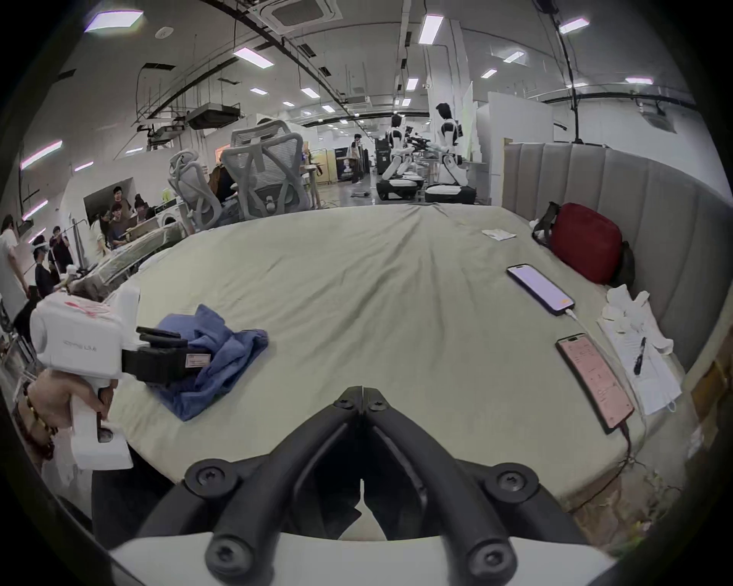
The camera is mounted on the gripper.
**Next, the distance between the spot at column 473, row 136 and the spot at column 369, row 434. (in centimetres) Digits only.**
396.6

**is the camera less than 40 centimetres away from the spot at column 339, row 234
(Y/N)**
N

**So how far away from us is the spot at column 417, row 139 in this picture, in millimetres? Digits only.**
2289

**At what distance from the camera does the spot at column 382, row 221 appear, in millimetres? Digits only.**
755

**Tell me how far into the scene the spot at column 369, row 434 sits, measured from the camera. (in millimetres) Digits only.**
78

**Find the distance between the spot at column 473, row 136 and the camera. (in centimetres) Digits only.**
259.6

